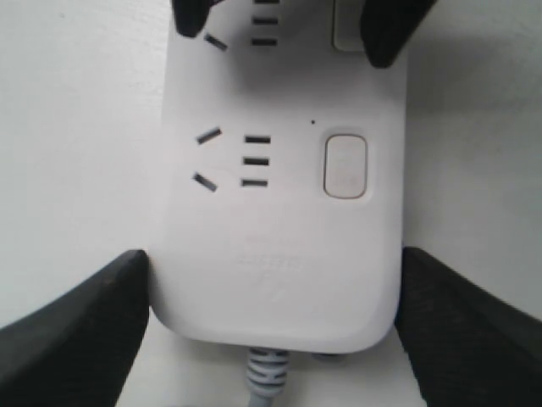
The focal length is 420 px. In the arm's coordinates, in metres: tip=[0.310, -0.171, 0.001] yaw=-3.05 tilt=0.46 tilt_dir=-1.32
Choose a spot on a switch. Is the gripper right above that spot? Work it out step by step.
Switch: pixel (345, 173)
Spot straight below the gripper: (274, 296)
Offset right in the image ~ 0.019 m
Offset up in the image ~ 0.033 m
Image right, in the arm's axes = (cos(yaw), sin(yaw)) = (cos(-3.05), sin(-3.05)) = (-0.996, -0.091)
Image up, in the arm's axes = (-sin(yaw), cos(yaw)) = (0.091, -0.996)
Move = offset right * image right + offset up * image up = 0.019 * (-0.996, -0.091) + 0.033 * (0.091, -0.996) = (-0.016, -0.035) m
Goal = tip + move = (0.310, -0.171) + (-0.016, -0.035) = (0.294, -0.206) m
Distance to move = sqrt((-0.016)**2 + (-0.035)**2) = 0.038 m
Lined up (within 0.02 m)? 0.038 >= 0.02, so no
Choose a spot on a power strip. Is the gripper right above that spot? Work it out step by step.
Power strip: pixel (275, 248)
Spot straight below the gripper: (274, 296)
Offset right in the image ~ 0.000 m
Offset up in the image ~ 0.014 m
Image right, in the arm's axes = (cos(yaw), sin(yaw)) = (cos(-3.05), sin(-3.05)) = (-0.996, -0.091)
Image up, in the arm's axes = (-sin(yaw), cos(yaw)) = (0.091, -0.996)
Move = offset right * image right + offset up * image up = 0.000 * (-0.996, -0.091) + 0.014 * (0.091, -0.996) = (0.001, -0.014) m
Goal = tip + move = (0.310, -0.171) + (0.001, -0.014) = (0.311, -0.185) m
Distance to move = sqrt(0.001**2 + (-0.014)**2) = 0.014 m
Lined up (within 0.02 m)? 0.014 < 0.02, so yes
